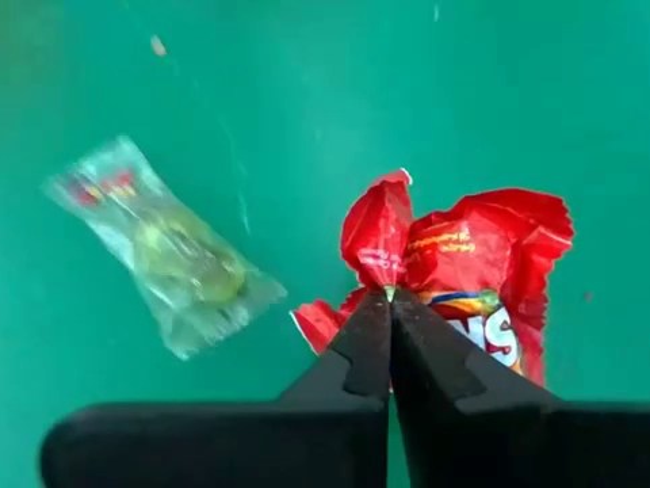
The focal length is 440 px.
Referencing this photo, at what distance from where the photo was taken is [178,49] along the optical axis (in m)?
0.181

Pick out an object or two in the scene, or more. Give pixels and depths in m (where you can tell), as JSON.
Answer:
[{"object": "red candy packet", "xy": [467, 265], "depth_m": 0.112}, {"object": "small clear candy wrapper", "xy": [165, 244]}]

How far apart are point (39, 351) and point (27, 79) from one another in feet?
0.363

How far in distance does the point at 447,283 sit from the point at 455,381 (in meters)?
0.049

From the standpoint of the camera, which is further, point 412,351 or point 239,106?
point 239,106

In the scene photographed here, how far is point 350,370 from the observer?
0.219ft

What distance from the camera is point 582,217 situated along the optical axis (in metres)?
0.149

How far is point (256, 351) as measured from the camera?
0.458ft

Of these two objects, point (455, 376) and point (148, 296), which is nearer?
point (455, 376)

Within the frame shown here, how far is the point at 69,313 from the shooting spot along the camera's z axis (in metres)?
0.147

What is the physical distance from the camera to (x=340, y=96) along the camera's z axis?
170 millimetres

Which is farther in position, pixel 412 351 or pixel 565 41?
pixel 565 41

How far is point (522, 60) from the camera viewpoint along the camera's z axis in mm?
173

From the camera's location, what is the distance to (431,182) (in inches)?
6.16

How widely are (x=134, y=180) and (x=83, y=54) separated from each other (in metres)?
0.066

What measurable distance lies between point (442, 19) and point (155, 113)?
0.405ft

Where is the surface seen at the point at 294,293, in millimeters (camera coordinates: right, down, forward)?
(-10, 16, 145)

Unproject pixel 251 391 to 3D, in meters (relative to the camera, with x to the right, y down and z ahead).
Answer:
(-0.022, 0.045, 0.136)
